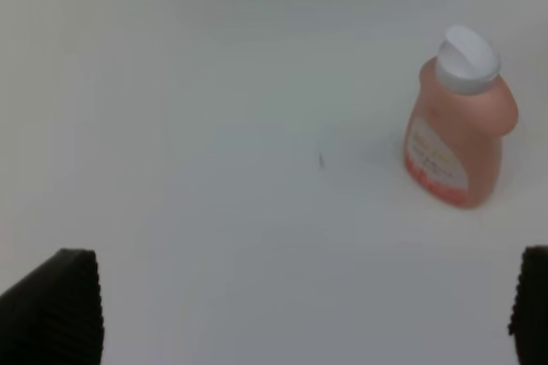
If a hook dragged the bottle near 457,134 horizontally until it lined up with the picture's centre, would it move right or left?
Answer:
left
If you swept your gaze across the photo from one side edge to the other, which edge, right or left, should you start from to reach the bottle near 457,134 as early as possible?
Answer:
right
